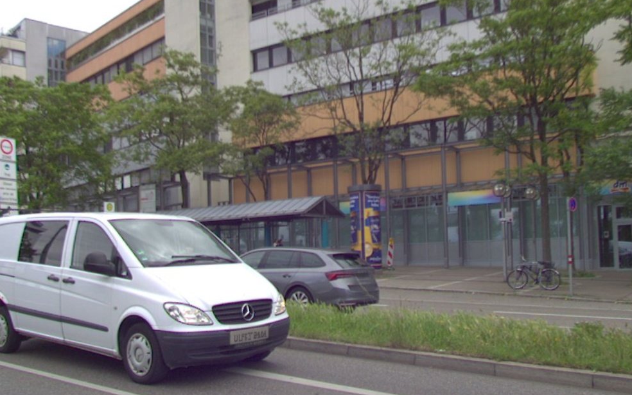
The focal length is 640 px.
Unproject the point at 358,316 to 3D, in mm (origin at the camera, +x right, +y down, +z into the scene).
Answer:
(639, 1765, 9679)

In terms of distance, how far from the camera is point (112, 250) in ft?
28.9

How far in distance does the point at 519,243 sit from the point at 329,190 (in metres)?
12.3

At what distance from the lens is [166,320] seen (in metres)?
6.95

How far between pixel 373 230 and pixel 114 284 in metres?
23.0

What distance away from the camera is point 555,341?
7116 mm

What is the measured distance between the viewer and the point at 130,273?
723 cm

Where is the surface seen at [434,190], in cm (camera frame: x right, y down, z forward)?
(648, -37, 3556)

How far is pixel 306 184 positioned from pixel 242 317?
113ft

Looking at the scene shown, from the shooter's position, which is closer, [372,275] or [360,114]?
[372,275]

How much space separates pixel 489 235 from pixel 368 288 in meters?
25.2

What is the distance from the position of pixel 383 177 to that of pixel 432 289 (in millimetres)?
26839

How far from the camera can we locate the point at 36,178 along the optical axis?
42.3 m

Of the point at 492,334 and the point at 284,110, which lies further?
the point at 284,110

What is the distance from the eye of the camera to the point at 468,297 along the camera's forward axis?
20932 millimetres

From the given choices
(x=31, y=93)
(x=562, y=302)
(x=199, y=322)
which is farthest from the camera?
(x=31, y=93)

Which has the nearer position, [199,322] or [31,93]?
[199,322]

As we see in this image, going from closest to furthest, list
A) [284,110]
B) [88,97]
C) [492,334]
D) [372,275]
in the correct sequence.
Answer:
[492,334]
[372,275]
[284,110]
[88,97]

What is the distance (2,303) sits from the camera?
842 centimetres

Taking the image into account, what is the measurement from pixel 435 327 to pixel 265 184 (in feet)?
95.8

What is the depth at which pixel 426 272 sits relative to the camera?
12122 mm

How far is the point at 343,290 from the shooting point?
12.1 meters

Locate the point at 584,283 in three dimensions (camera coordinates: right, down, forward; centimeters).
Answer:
(1004, 316, 2435)
